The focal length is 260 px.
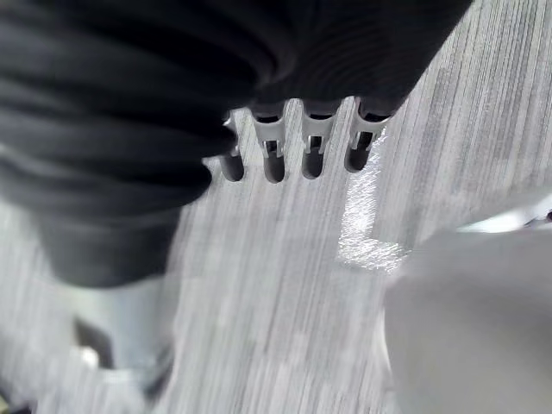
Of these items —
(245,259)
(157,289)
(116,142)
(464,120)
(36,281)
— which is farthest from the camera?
(36,281)

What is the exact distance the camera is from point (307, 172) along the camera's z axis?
170 mm

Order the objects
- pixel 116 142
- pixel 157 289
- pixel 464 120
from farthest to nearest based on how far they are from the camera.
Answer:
1. pixel 464 120
2. pixel 157 289
3. pixel 116 142

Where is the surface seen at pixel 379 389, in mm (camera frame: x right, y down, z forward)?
(218, 346, 525)

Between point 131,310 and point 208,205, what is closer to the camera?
point 131,310

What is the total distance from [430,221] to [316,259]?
0.795ft

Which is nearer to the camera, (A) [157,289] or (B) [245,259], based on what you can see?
(A) [157,289]

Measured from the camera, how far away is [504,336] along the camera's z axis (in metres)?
0.187

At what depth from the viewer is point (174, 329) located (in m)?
0.748

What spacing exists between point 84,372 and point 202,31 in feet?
3.859

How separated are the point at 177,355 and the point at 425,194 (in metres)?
0.749

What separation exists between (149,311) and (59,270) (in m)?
0.027

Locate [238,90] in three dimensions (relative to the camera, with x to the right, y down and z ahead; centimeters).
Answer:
(-0.7, -2.6, 5.5)

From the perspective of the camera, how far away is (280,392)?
0.604m

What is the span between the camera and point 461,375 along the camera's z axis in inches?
7.95

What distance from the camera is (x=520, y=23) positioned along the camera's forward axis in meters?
0.478

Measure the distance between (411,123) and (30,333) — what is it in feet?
4.826

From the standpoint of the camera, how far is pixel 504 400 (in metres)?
0.167

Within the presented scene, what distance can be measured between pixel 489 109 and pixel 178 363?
0.936 metres

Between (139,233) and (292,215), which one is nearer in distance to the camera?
(139,233)

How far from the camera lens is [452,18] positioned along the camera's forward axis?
0.060 metres

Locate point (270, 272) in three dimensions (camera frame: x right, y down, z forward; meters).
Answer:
(0.001, 0.138, 0.642)

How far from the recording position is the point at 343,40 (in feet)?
0.202
